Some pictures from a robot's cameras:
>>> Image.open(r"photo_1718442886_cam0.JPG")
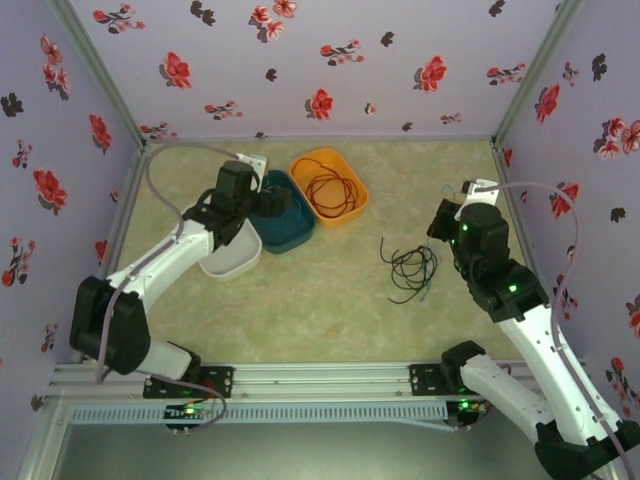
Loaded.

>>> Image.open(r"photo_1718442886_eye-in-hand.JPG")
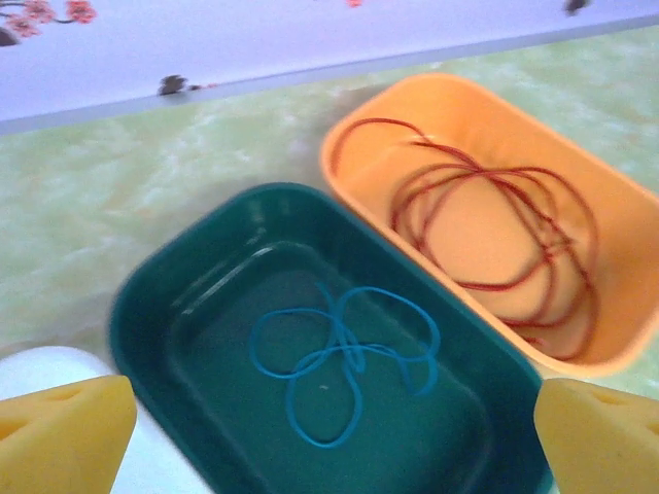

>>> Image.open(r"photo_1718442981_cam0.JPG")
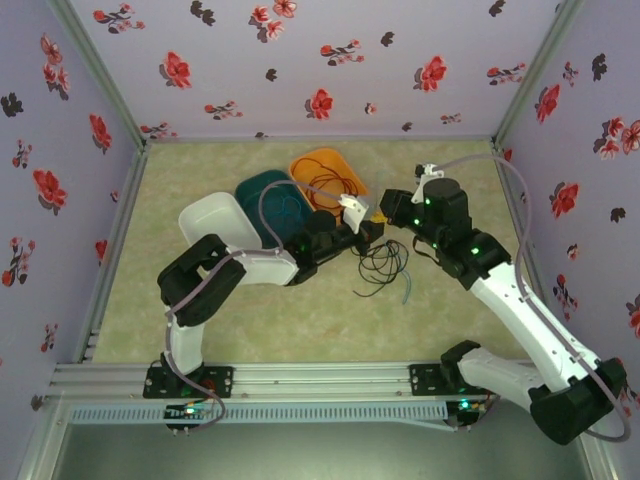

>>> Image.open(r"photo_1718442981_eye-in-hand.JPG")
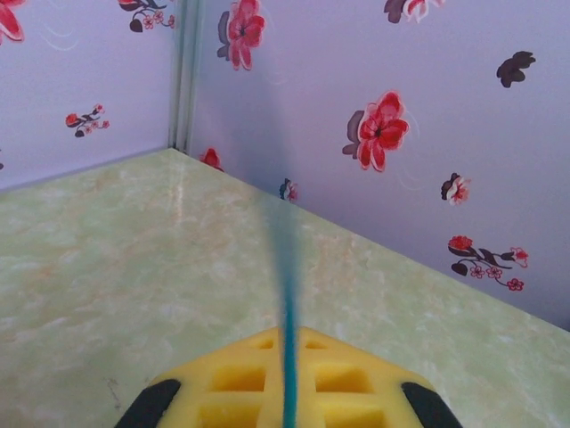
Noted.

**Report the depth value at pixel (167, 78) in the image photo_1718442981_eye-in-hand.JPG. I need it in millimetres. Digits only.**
618

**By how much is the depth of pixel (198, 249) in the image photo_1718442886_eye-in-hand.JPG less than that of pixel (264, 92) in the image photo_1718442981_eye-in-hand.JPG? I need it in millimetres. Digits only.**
318

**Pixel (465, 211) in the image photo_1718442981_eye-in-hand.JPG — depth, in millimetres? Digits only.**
502

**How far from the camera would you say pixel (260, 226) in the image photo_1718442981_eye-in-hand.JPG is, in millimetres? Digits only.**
478

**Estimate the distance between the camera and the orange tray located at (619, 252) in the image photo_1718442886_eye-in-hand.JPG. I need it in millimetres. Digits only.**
310

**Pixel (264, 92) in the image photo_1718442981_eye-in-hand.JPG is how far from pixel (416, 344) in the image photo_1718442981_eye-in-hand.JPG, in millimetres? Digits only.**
443

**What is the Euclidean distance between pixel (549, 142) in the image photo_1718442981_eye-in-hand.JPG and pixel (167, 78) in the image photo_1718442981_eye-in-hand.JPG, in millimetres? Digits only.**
588

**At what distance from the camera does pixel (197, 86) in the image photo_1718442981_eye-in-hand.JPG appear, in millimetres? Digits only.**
641

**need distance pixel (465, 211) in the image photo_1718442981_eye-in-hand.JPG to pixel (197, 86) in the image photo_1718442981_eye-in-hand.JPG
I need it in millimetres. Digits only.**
500

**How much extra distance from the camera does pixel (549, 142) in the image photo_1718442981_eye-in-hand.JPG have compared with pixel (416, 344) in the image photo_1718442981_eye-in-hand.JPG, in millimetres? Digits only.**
77

